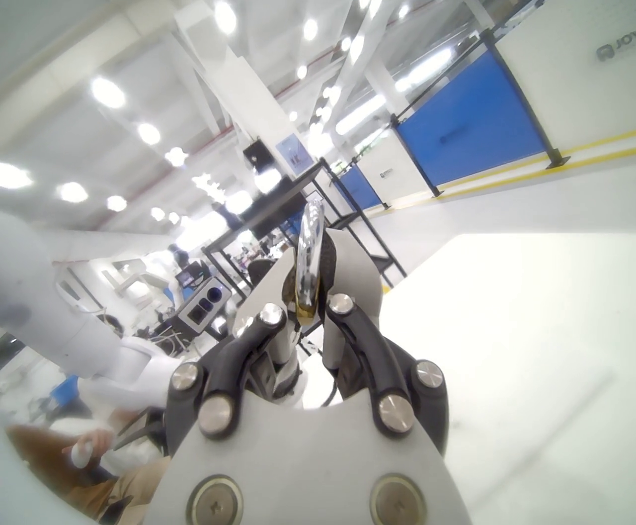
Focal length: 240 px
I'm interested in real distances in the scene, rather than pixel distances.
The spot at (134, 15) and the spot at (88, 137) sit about 183 cm from each other.
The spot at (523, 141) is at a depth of 195 cm.
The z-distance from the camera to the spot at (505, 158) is 219 cm.
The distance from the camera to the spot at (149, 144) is 399 cm.
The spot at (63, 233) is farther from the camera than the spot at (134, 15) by 169 cm.
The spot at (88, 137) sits 322 cm from the camera.
